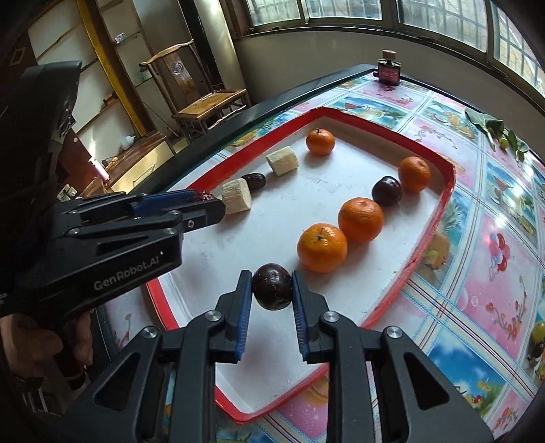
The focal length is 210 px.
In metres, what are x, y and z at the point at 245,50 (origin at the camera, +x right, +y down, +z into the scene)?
(-0.221, -1.550, 1.382)

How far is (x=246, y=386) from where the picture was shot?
0.119 metres

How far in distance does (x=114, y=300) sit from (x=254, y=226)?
0.180 m

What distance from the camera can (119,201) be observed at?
126mm

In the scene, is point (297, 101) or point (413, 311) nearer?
point (413, 311)

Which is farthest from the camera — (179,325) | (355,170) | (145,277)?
(355,170)

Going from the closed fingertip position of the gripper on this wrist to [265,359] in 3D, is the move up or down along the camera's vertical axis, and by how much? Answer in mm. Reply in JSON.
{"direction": "down", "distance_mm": 62}

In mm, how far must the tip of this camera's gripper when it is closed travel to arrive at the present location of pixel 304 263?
35

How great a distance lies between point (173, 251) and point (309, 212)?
13.8 centimetres

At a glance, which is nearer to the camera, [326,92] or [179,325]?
[179,325]

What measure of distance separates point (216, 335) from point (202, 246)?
0.460 ft

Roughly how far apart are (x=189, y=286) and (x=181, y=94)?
1.621m

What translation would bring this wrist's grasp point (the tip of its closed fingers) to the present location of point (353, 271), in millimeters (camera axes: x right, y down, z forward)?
(65, 1, 25)

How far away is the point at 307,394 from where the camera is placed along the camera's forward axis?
110mm

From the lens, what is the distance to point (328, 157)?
234 mm

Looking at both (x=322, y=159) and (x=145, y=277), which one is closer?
(x=145, y=277)

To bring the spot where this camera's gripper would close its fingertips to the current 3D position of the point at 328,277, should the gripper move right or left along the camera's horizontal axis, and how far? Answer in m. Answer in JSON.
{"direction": "right", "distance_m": 0.045}

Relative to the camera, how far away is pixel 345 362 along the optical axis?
0.051 metres

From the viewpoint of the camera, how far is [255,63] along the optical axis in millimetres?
1447

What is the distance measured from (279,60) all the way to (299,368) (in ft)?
6.019

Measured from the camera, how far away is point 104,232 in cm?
7.8

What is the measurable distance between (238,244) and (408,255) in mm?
153

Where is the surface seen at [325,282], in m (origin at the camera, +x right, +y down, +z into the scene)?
(0.043, 0.045, 0.155)

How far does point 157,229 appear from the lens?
9.0 cm

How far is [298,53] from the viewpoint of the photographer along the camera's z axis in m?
1.144

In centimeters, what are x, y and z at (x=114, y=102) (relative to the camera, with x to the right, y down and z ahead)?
(-134.8, -105.6, 120.5)

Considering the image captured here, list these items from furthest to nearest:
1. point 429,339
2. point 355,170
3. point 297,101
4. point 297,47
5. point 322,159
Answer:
point 297,47, point 297,101, point 322,159, point 355,170, point 429,339
